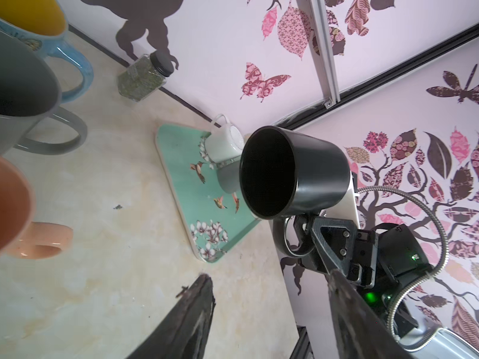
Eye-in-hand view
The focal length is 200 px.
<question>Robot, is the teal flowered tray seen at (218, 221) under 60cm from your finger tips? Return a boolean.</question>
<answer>true</answer>
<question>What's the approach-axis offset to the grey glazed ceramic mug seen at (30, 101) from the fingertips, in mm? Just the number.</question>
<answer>143</answer>
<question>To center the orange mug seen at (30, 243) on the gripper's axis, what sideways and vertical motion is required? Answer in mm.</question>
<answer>189 left, 33 down</answer>
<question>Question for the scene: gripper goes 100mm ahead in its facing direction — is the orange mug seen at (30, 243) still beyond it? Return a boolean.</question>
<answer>false</answer>
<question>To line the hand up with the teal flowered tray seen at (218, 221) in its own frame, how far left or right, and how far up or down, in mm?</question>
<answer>123 left, 249 down</answer>
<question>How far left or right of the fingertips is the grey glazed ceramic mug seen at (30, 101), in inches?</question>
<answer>9.0 left</answer>
